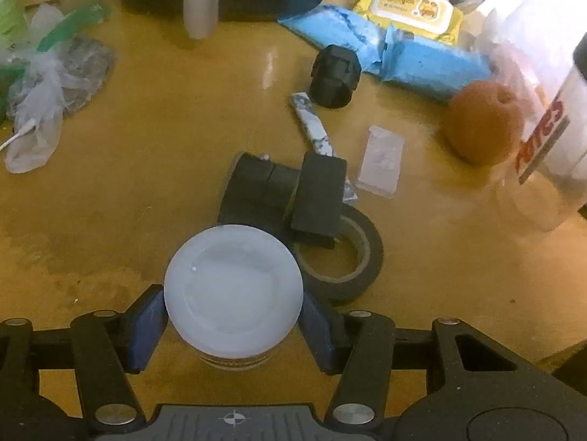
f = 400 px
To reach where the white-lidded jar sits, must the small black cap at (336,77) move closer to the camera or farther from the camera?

closer

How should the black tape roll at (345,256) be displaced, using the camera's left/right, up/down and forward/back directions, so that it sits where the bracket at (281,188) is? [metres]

0.050 m to the left; 0.046 m up; 0.032 m back

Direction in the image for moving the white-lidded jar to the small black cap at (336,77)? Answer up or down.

up

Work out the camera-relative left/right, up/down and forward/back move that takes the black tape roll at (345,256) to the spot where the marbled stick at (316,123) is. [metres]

0.008 m to the left; 0.104 m up; 0.061 m forward

